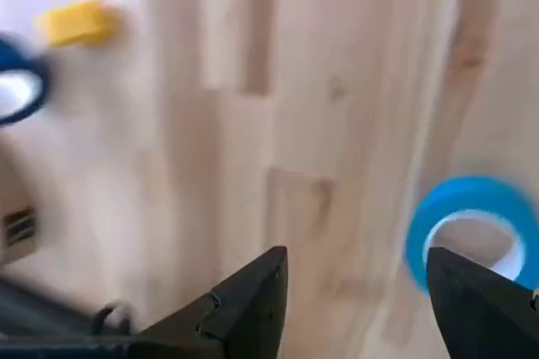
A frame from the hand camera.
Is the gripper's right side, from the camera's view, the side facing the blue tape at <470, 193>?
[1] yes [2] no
1
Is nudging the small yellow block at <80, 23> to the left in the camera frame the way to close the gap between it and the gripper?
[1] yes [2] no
2
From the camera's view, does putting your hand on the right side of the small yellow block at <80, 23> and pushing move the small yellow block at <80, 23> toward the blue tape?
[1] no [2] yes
1
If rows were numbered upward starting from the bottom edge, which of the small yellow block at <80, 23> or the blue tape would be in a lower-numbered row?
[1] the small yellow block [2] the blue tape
2
